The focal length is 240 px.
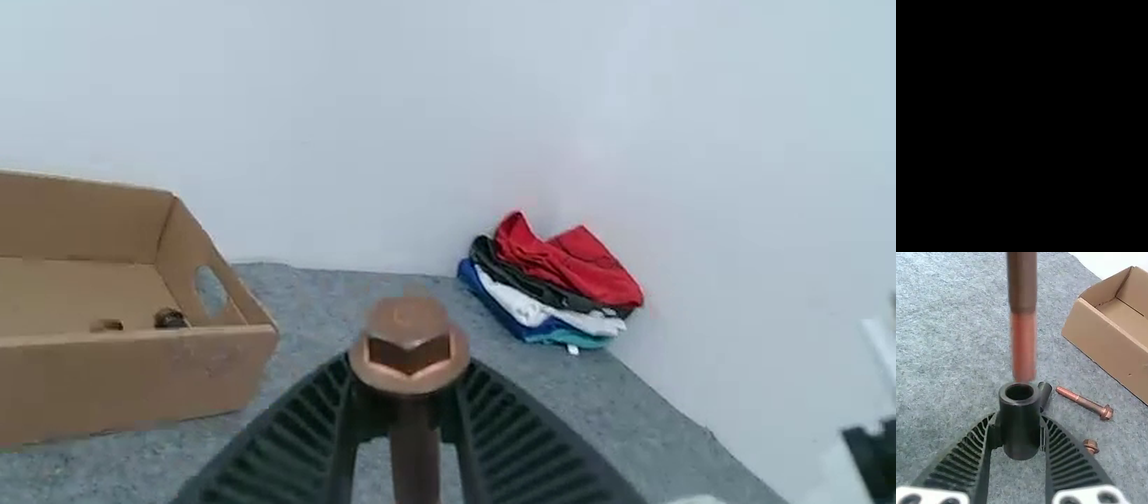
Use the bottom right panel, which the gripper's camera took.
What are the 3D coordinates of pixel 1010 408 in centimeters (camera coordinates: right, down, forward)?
(-0.5, 1.4, 10.8)

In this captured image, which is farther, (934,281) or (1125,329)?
(1125,329)

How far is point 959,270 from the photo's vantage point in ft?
1.296

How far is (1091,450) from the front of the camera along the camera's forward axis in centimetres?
25.5

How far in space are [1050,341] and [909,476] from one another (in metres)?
0.244

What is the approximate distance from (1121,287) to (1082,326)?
181 mm

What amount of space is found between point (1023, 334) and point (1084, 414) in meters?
0.214

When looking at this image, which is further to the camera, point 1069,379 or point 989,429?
point 1069,379

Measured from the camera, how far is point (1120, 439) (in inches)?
11.14

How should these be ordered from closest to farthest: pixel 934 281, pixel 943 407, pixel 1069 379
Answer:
pixel 943 407
pixel 1069 379
pixel 934 281

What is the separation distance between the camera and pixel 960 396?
0.271 meters

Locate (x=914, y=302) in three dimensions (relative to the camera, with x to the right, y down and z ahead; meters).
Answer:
(-0.148, -0.103, 0.334)

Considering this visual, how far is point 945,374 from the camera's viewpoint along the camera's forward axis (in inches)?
11.10

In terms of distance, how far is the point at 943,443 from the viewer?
239 millimetres

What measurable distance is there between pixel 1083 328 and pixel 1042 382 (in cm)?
10.2

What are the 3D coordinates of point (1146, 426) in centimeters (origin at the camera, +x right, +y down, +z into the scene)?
(16.2, 6.3, 30.3)

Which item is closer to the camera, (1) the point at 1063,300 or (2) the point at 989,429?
(2) the point at 989,429

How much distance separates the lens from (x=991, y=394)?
28.0 centimetres

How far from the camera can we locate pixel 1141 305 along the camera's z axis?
426 millimetres

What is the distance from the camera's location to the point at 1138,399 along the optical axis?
32.5cm

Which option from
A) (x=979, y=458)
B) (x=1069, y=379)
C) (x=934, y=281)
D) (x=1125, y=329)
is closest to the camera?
(x=979, y=458)

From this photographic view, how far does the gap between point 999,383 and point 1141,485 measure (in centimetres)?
19.9

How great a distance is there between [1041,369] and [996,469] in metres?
0.139
